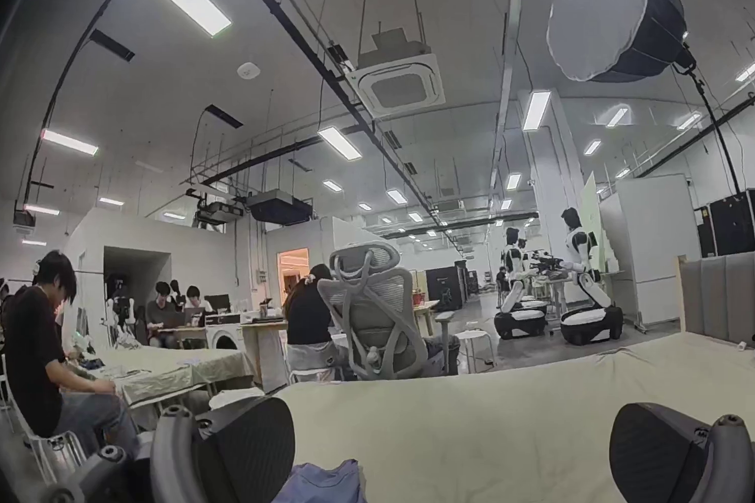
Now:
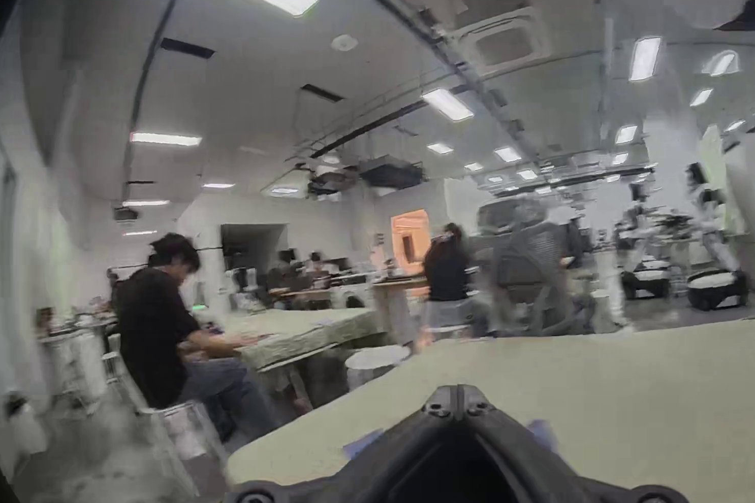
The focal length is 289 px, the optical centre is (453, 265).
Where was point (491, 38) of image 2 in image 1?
[387, 82]
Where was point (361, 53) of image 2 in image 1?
[265, 82]
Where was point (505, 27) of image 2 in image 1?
[401, 72]
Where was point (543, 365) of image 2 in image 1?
[382, 407]
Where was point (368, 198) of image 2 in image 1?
[254, 233]
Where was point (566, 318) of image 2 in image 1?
[417, 361]
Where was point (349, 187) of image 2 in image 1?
[236, 219]
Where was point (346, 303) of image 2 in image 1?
[217, 343]
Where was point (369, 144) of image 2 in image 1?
[262, 176]
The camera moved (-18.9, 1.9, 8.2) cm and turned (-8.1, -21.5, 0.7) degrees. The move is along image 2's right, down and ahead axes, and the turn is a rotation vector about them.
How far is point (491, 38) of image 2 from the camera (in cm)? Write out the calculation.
In image 1: (387, 82)
Lens distortion: too large to triangulate
Depth: about 254.2 cm
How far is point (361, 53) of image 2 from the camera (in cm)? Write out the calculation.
In image 1: (265, 82)
Lens distortion: too large to triangulate
Depth: about 425.1 cm
